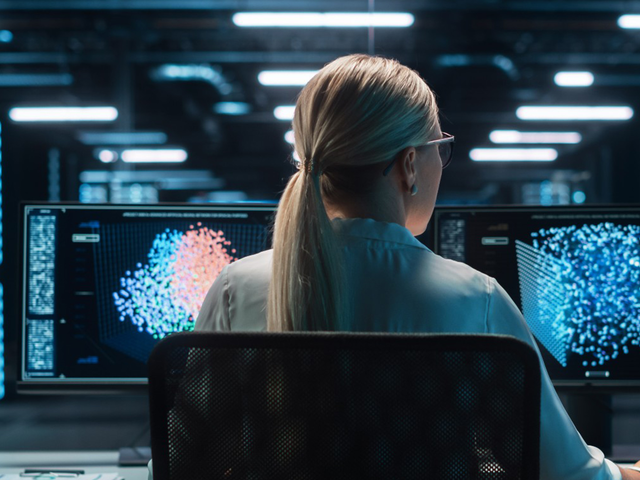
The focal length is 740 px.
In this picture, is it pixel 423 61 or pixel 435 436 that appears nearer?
pixel 435 436

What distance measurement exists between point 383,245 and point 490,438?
0.29m

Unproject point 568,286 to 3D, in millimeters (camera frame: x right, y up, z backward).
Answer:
(525, -98, -1514)

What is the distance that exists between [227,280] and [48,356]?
31.0 inches

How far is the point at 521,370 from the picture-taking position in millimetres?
728

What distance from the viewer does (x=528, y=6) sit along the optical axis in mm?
6830

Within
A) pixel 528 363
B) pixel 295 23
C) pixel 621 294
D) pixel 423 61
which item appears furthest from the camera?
pixel 423 61

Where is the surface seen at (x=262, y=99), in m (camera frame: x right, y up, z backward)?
(-0.53, 1.33, -7.08)

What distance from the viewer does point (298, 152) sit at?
3.27ft

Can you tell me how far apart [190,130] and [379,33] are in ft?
7.00

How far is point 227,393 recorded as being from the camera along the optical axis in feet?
2.49

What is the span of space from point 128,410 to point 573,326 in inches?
246

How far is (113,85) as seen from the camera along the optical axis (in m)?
7.33

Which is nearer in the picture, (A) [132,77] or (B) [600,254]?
(B) [600,254]

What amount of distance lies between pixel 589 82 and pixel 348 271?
6.90 metres

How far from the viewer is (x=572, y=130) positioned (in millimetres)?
6885

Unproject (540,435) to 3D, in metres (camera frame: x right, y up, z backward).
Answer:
(0.26, -0.23, -0.84)

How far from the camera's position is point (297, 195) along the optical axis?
939 mm

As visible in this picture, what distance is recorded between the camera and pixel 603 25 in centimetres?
706

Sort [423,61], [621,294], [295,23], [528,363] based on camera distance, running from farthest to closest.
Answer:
[423,61]
[295,23]
[621,294]
[528,363]

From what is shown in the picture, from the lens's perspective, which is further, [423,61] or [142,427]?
[423,61]

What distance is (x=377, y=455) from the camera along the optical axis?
738mm

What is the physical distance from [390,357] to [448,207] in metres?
0.88
